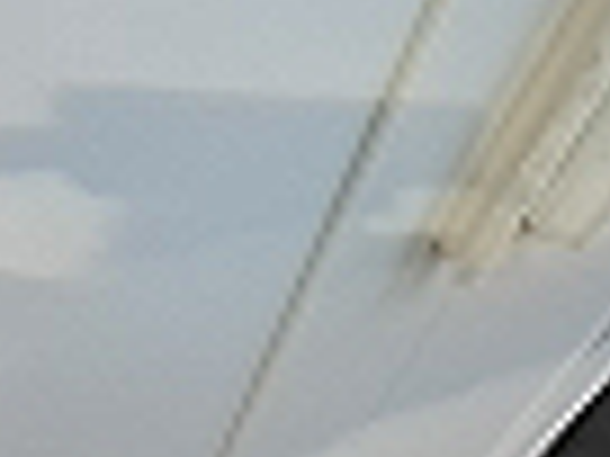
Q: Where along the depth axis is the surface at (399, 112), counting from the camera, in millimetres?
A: around 302 mm
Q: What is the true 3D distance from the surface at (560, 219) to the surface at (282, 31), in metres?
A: around 0.197 m
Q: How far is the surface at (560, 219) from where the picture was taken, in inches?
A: around 15.1 in
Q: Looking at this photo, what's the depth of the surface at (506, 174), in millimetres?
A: around 333 mm
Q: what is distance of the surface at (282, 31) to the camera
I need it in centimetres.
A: around 24.9 cm
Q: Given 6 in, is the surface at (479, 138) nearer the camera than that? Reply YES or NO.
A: NO
